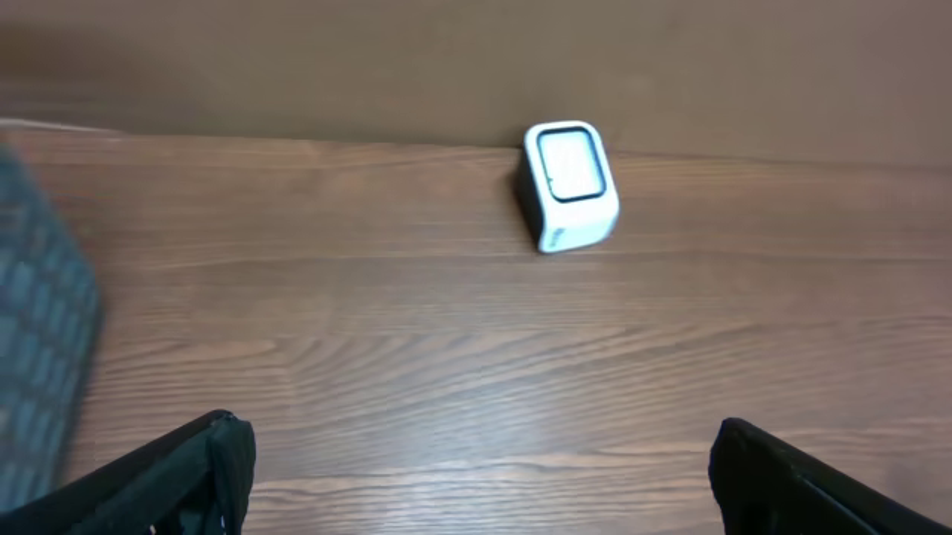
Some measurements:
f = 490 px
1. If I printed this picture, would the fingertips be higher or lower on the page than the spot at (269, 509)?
Higher.
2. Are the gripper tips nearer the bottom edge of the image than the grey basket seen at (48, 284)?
Yes.
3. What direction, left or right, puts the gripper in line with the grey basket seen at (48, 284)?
Left.
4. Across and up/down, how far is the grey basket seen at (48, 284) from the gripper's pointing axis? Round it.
29 cm left, 8 cm down.
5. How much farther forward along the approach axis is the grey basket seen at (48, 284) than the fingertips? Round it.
22 cm.
